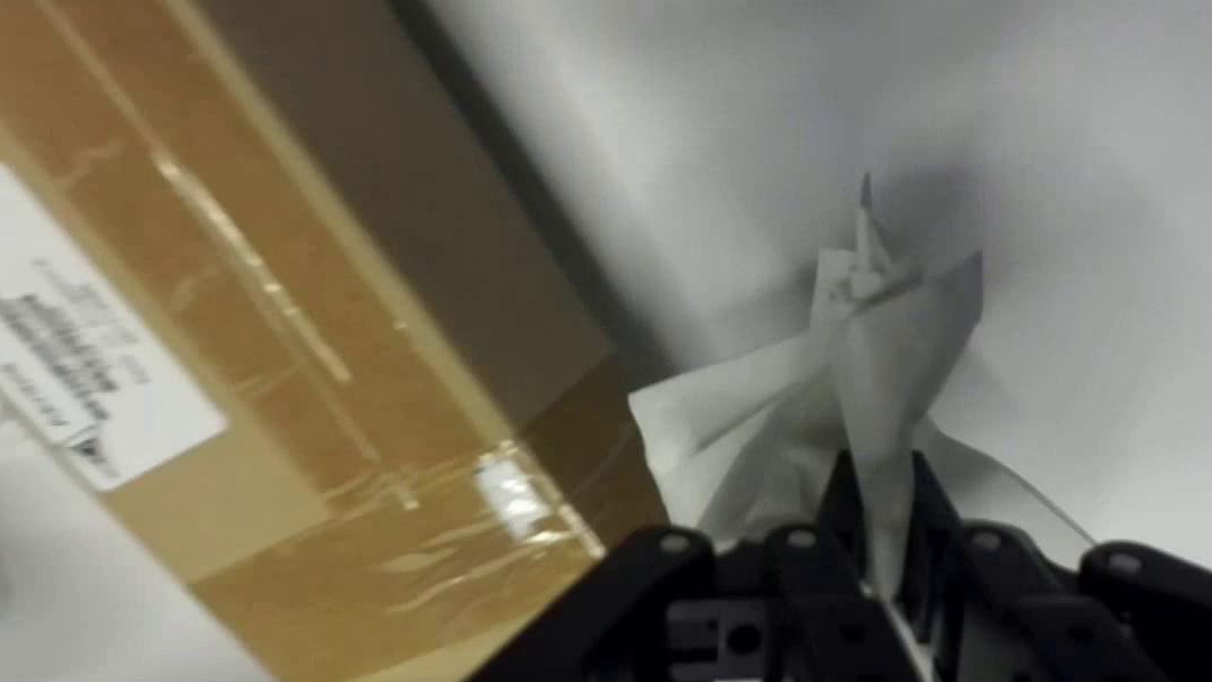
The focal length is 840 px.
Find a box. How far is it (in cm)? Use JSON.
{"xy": [295, 349], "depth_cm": 20.1}
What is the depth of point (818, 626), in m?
0.10
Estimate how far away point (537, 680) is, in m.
0.10
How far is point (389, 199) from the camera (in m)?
0.19
